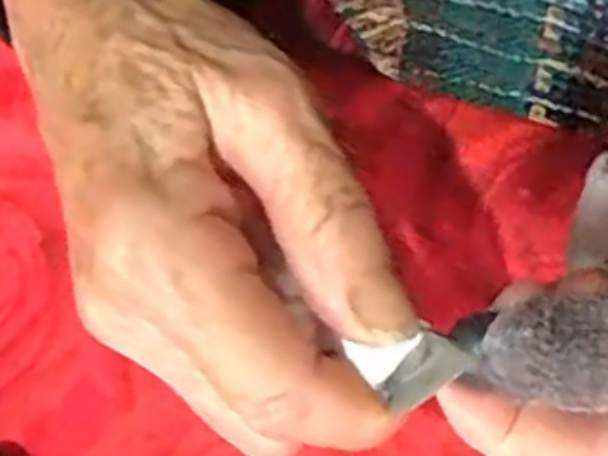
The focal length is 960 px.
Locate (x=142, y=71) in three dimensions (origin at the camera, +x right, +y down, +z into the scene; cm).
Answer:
(-3.2, -3.1, 20.0)

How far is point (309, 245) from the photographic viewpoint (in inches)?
7.55

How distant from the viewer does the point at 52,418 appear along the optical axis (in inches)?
10.55

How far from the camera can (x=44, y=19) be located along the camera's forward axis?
0.22 m

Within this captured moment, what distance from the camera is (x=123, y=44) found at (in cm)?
20.4

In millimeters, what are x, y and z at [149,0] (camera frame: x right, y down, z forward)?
(-32, -48, 210)

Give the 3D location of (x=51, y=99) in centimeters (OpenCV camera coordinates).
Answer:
(-5.3, -2.7, 21.0)

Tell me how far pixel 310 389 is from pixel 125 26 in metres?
0.08

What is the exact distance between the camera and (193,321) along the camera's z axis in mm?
184

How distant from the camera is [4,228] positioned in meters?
0.28

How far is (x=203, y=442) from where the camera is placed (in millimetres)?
262

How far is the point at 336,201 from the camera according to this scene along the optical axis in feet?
0.63

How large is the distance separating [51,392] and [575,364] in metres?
0.15

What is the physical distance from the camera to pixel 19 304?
0.898 feet

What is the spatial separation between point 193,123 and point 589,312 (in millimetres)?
87
